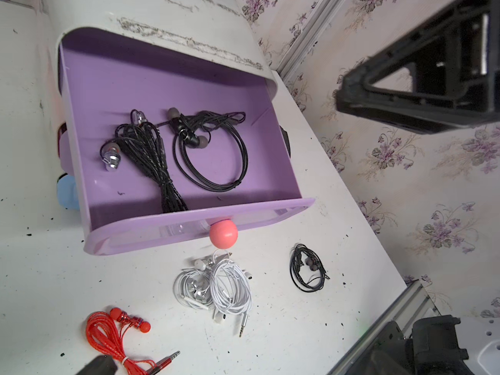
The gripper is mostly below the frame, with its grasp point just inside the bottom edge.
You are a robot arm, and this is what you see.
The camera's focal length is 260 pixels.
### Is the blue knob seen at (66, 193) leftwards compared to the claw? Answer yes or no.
yes

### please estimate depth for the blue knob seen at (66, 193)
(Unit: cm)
28.5 cm

